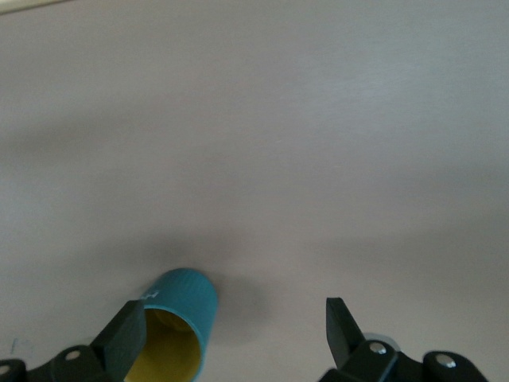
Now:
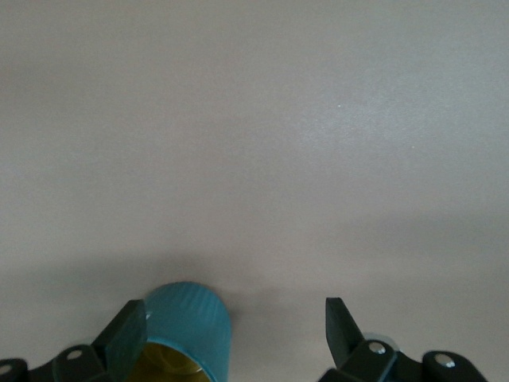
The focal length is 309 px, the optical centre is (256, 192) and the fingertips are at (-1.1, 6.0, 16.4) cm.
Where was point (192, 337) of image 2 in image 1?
[188, 308]
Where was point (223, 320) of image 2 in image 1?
[213, 297]
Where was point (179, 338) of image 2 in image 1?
[180, 309]
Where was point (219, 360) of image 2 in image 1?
[206, 327]
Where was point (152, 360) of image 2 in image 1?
[164, 322]
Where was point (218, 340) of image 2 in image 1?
[204, 313]
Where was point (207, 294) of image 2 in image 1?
[200, 278]
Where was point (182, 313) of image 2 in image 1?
[181, 290]
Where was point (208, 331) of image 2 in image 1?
[201, 305]
